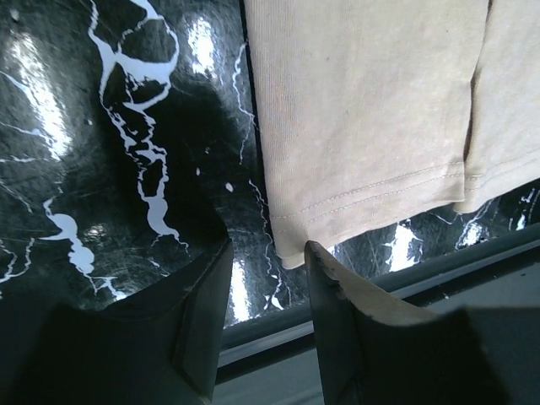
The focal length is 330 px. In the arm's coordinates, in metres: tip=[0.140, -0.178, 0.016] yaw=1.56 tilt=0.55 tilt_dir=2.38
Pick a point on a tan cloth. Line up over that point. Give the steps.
Tan cloth: at (363, 80)
Spot straight below the gripper: (260, 238)
Offset right in the image ≈ 0.043 m
Offset up in the image ≈ 0.070 m
Image right, in the arm's axes = (cos(yaw), sin(yaw)) = (cos(1.56), sin(1.56)) = (0.011, 1.000)
Image up, in the arm's axes = (-sin(yaw), cos(yaw)) = (-1.000, 0.011)
Move = offset right * image right + offset up * image up = 0.043 * (0.011, 1.000) + 0.070 * (-1.000, 0.011) = (-0.070, 0.044) m
Target = tip + move = (0.140, -0.178) + (-0.070, 0.044) = (0.070, -0.134) m
Distance to move = sqrt((-0.070)^2 + 0.044^2) = 0.083 m
Lined up already (within 0.02 m)? 0.083 >= 0.02, so no
